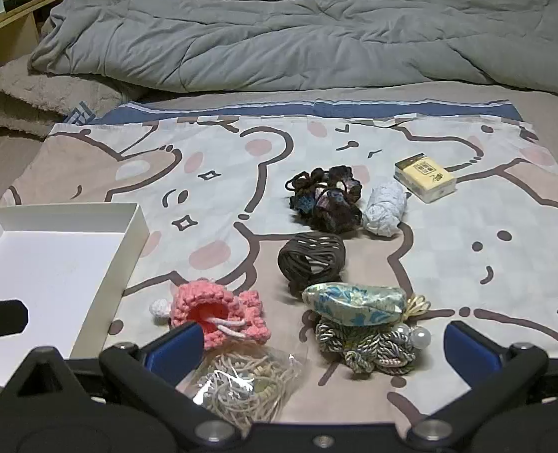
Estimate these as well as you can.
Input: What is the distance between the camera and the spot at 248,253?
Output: about 422 millimetres
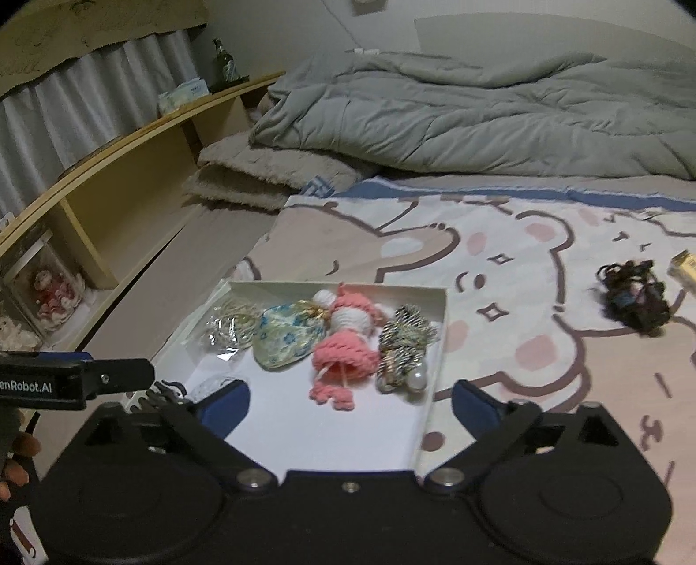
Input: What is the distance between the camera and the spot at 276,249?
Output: about 551 millimetres
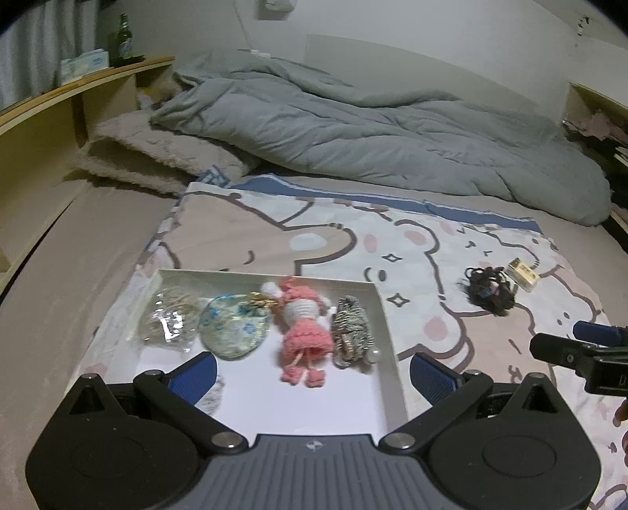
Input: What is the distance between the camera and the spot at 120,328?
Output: about 319 millimetres
